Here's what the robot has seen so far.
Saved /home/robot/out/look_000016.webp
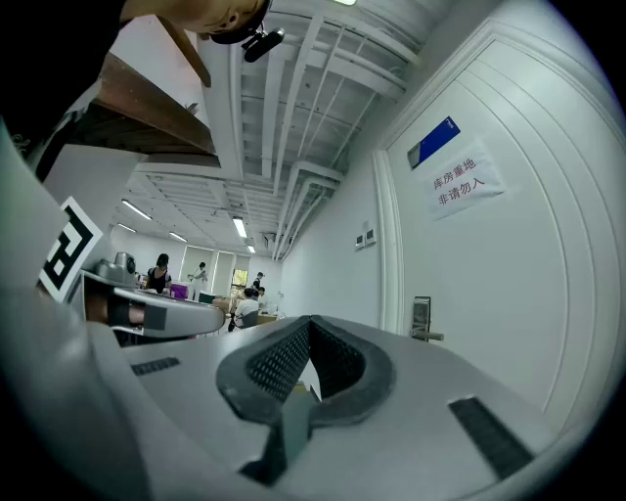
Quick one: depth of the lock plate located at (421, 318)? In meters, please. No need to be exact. About 0.4 m.
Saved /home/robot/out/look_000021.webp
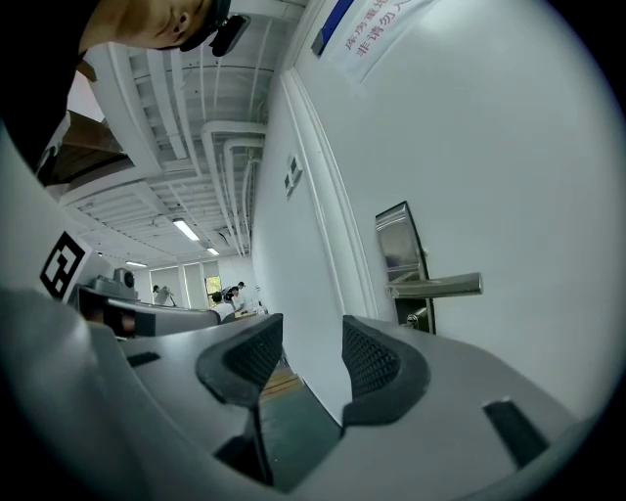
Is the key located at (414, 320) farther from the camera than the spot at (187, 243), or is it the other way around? The spot at (187, 243).
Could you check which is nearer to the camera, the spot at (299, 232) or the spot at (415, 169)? The spot at (415, 169).
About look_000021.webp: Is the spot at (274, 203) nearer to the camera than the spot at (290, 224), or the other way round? The spot at (290, 224).
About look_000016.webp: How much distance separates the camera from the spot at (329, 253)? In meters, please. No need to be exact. About 1.5 m.
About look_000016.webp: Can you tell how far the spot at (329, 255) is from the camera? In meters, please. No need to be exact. About 1.5 m.
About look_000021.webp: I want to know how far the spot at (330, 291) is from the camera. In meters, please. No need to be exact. About 0.5 m.
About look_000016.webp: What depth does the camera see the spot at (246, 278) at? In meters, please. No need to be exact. About 4.2 m.
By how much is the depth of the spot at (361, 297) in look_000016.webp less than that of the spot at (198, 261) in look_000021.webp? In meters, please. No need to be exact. 3.9 m.
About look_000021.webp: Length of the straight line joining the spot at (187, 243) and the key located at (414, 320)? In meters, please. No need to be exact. About 4.8 m.
